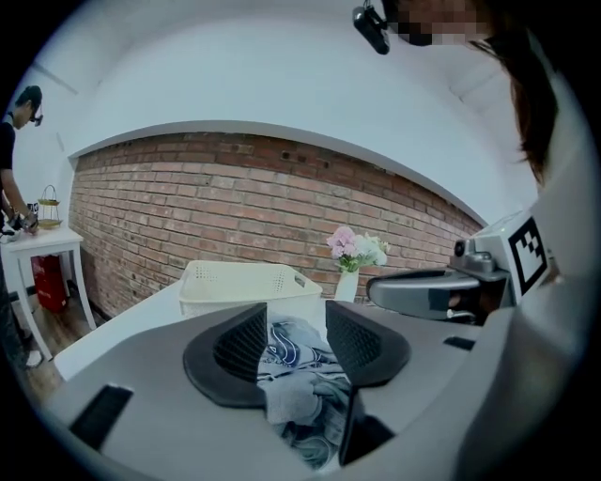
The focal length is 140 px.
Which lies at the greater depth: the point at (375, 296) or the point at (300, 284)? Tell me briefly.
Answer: My answer is the point at (300, 284).
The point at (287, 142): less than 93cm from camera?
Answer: Yes
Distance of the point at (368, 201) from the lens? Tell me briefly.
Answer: That's 66.1cm.
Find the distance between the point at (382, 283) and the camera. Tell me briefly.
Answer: Approximately 12.4cm.
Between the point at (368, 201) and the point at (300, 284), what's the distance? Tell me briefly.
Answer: Around 52.1cm, point to point.
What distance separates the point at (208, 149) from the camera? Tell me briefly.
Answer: Approximately 55.4cm.
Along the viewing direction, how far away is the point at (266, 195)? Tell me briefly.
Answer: Close to 60.5cm.
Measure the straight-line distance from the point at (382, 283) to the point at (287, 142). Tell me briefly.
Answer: Just about 69.7cm.
